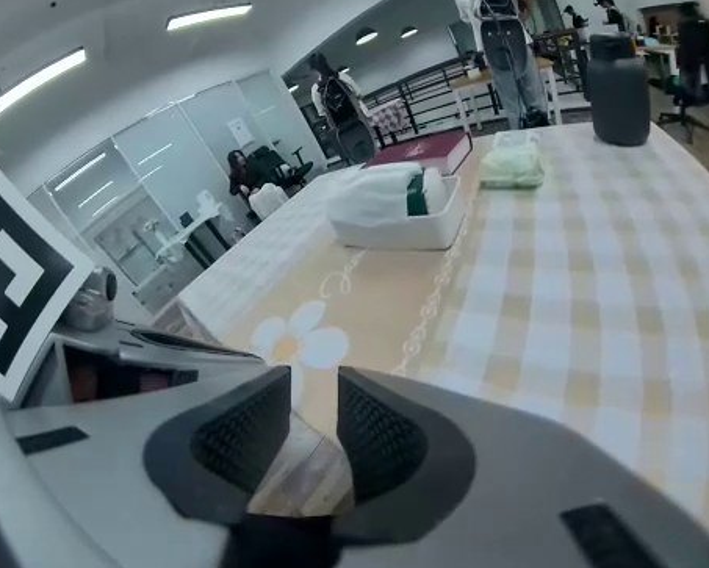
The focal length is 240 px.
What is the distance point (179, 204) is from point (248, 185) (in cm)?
104.3

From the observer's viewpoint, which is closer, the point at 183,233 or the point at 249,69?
the point at 183,233

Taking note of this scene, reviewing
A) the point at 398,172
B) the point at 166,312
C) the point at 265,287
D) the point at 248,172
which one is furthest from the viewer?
the point at 248,172

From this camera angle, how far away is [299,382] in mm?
271

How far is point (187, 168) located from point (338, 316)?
11.959ft

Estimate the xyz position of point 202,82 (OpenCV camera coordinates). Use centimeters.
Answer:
(-224.3, -308.5, 236.0)

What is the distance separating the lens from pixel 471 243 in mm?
324

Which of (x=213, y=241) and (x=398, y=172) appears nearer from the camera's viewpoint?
(x=398, y=172)

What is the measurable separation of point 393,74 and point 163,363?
194.50 inches

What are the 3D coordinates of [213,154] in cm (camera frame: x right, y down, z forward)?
(-209.5, -195.0, 282.9)

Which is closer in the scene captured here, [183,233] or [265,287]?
[265,287]

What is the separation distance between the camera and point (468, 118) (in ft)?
9.059

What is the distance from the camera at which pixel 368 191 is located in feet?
1.095

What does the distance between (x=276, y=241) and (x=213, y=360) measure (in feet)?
1.782

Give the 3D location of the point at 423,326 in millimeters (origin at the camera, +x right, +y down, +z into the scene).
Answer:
(77, 48, 266)

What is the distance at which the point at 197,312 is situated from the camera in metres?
0.498

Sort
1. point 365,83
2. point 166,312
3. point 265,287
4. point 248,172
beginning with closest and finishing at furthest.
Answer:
point 265,287
point 166,312
point 248,172
point 365,83

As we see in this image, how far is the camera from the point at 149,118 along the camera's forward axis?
1.986 m

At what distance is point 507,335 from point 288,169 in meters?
3.698

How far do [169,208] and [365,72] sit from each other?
4106 mm

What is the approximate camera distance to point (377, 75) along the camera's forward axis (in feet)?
10.982

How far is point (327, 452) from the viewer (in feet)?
0.672

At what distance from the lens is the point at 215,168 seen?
9.490ft
